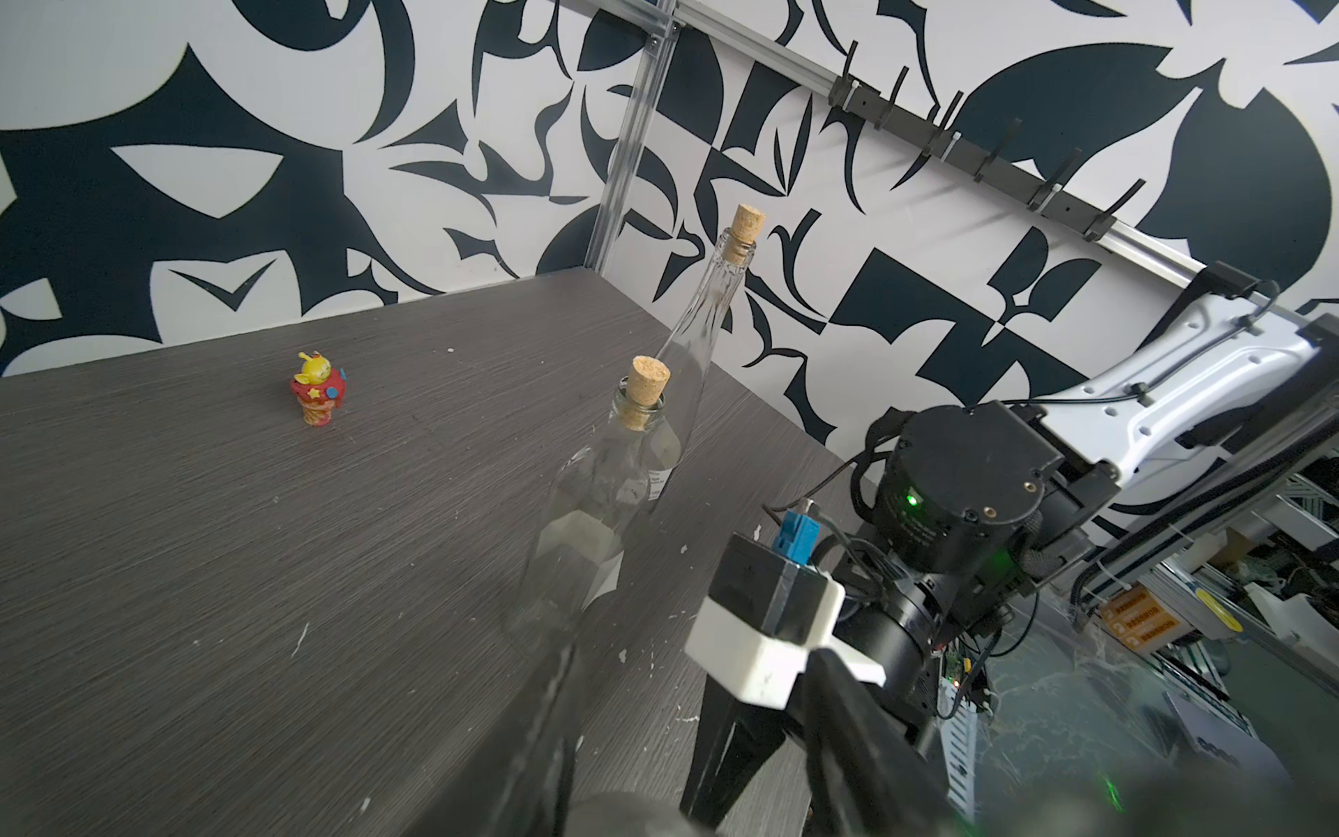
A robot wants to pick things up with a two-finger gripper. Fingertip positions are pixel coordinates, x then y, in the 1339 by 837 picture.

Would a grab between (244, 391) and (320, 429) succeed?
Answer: No

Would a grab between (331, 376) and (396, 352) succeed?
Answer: No

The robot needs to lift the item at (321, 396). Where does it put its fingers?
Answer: [[275, 400], [358, 375]]

